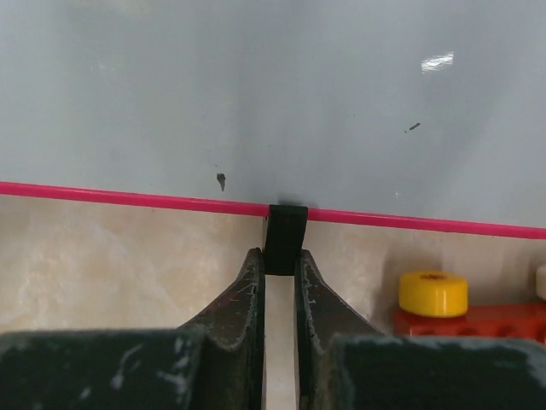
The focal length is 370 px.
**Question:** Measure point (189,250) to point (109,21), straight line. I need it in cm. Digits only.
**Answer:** 9.3

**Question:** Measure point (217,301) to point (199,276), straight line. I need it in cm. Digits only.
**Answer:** 7.2

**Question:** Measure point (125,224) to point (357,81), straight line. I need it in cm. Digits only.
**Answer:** 11.2

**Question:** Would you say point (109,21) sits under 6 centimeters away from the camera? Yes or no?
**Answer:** No.

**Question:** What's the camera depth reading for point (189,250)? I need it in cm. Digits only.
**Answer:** 16.1

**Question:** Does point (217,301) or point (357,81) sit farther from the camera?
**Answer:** point (357,81)

